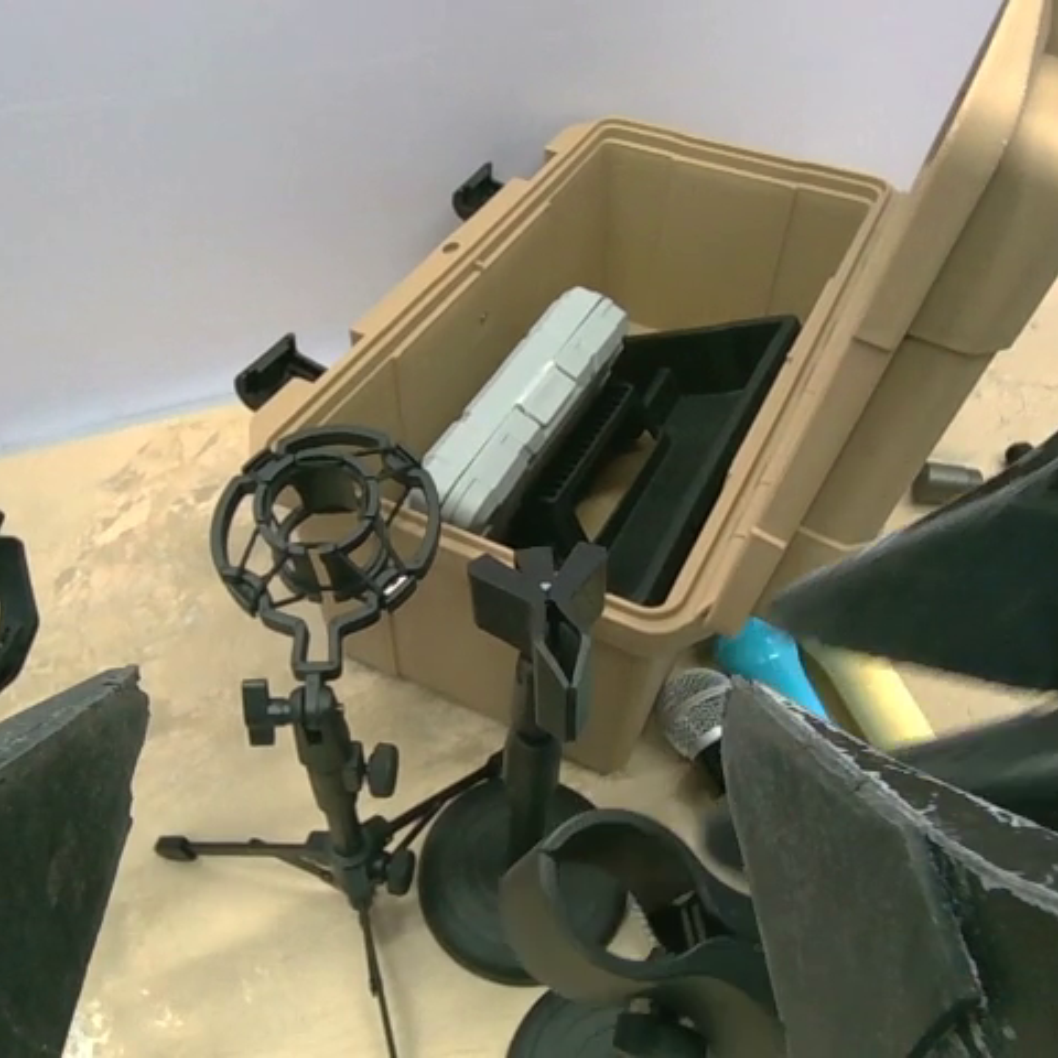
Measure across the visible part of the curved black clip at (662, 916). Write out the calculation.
Real span ≈ 4.2 cm
Endpoints: (630, 1000), (689, 848)
Span in the image = √((689 - 630)² + (1000 - 848)²) = 163 px
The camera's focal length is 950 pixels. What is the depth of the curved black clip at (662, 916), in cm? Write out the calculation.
Depth = focal length · real span / span in the image = 950 · 4.2 / 163 = 24.5 cm
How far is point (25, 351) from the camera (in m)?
0.707
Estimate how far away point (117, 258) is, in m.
0.683
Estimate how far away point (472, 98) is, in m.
0.694
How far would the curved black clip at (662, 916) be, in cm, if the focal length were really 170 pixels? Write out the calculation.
Depth = focal length · real span / span in the image = 170 · 4.2 / 163 = 4.4 cm
